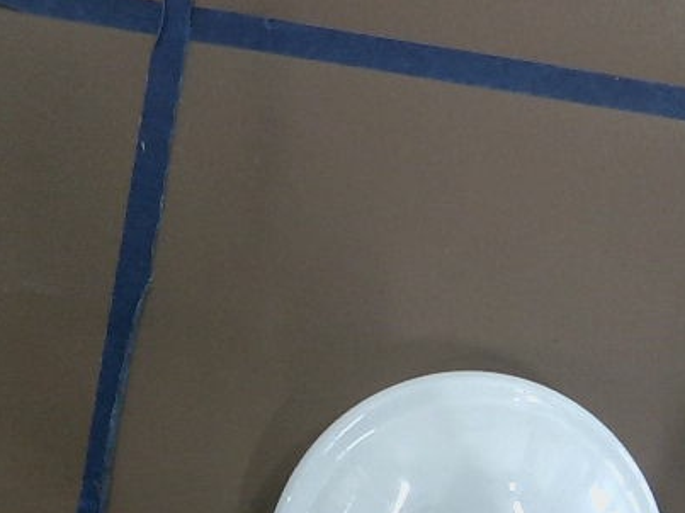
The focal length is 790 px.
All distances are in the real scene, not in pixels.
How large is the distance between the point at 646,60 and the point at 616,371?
0.295ft

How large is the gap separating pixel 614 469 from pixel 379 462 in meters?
0.062

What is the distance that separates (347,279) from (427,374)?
0.034m

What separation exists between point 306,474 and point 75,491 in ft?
0.204

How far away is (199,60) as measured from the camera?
8.74 inches

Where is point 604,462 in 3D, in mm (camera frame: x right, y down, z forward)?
(69, 54, 203)

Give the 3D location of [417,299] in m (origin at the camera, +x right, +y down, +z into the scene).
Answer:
(0.021, 0.012, 0.218)

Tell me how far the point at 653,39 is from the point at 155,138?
0.473 feet

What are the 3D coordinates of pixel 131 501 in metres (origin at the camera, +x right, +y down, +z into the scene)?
(-0.056, 0.066, 0.211)

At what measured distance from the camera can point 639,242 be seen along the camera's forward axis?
22.3 cm

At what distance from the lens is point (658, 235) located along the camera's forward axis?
223 mm

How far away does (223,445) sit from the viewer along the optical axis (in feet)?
0.698

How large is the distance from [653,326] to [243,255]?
117 mm

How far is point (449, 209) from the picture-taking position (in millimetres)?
221

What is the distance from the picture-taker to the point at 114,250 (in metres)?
0.217

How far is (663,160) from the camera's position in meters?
0.225

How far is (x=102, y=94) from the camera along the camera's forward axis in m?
0.220

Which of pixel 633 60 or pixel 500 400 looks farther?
pixel 633 60

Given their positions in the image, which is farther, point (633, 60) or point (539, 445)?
point (633, 60)

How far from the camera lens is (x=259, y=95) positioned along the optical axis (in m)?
0.222
